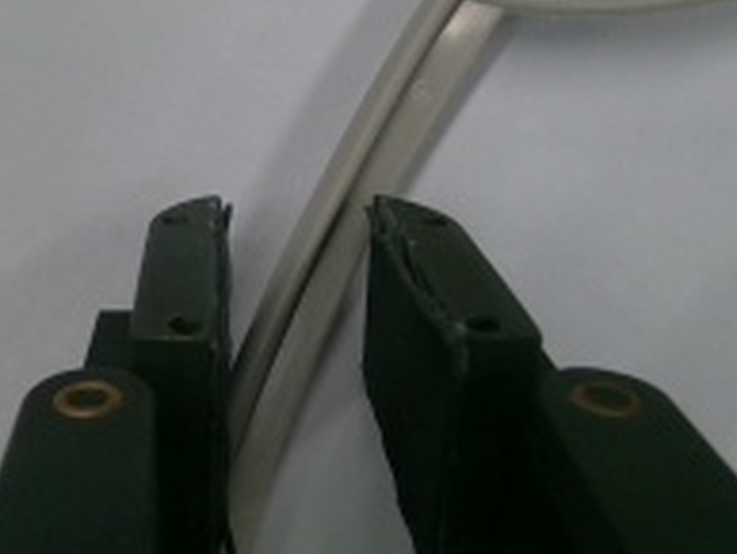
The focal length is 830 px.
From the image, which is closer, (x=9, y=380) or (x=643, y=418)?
(x=643, y=418)

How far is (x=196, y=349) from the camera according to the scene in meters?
0.07

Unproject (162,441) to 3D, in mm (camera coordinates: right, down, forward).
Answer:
(-19, 15, 74)

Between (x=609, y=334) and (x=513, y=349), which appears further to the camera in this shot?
(x=609, y=334)

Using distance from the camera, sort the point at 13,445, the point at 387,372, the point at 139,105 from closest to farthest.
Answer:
the point at 13,445 < the point at 387,372 < the point at 139,105

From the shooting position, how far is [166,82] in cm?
11.8

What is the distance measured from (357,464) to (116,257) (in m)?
0.04

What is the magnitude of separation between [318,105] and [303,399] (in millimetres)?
47

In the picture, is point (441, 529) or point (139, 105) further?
point (139, 105)

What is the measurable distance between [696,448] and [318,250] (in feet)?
0.14

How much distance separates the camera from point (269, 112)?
11.9 centimetres

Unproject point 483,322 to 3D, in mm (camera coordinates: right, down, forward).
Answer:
(10, 4, 77)

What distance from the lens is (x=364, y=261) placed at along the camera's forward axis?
0.320 feet

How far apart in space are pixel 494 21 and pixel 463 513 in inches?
2.90

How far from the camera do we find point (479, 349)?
0.07m

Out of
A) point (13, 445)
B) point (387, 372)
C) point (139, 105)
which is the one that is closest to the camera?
point (13, 445)

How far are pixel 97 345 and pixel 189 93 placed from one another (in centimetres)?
5.0

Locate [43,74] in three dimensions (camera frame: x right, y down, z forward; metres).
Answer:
(-0.048, -0.030, 0.116)

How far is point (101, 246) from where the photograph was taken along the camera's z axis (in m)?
0.11

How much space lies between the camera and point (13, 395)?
0.11 meters

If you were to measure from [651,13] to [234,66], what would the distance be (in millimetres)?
58

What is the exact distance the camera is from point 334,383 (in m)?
0.10

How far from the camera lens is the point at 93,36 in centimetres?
11.8
